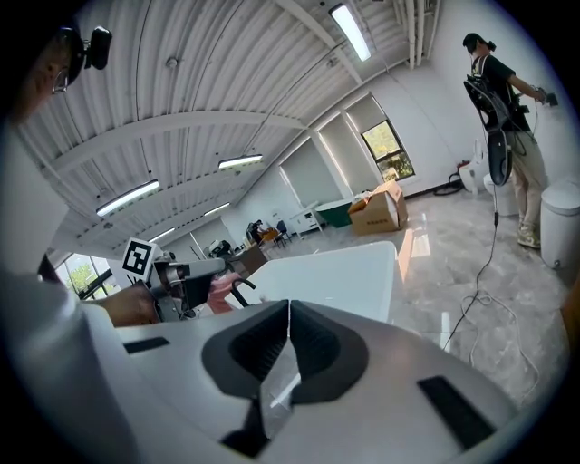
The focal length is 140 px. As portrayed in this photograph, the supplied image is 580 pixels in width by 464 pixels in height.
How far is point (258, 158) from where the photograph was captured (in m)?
3.104

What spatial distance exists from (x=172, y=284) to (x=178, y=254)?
580.0 cm

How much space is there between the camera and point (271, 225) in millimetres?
5771

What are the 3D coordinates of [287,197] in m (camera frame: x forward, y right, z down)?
(4.594, -0.155, -1.224)

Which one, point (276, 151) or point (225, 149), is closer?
point (225, 149)

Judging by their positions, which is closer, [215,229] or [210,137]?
[210,137]

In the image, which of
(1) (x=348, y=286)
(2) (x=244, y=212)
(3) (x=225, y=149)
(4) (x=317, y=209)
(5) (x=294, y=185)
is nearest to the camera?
(1) (x=348, y=286)

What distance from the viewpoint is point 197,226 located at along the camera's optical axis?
15.327 ft

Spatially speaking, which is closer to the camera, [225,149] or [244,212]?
[225,149]

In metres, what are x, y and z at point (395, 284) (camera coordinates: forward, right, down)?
(0.542, 0.497, 0.248)

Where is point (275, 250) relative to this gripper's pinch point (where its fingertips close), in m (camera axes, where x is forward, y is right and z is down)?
(4.239, -0.518, 0.526)

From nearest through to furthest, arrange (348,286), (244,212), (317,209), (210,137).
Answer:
(348,286)
(210,137)
(317,209)
(244,212)

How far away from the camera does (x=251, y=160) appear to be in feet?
9.932

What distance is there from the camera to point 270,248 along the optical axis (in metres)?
4.752

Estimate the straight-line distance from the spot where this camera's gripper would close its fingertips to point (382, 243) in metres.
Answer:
0.918

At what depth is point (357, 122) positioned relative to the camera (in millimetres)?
2568

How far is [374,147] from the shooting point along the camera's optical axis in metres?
2.676

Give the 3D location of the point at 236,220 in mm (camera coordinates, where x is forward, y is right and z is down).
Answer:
(5204, -2204, -479)

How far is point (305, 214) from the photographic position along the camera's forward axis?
400.8 centimetres

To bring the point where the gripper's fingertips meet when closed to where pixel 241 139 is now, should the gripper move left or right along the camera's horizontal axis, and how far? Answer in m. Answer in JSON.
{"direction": "left", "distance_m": 1.096}

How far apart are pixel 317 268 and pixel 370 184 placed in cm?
302.4

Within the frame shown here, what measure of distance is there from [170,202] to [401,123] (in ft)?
19.557

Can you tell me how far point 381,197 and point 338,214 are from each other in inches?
59.10

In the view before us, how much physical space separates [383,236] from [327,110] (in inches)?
129.03

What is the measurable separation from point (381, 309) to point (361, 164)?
3552mm

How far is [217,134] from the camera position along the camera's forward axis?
6.564 feet

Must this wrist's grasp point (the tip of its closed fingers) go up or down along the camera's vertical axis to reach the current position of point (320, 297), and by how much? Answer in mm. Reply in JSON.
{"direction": "down", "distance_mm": 593}
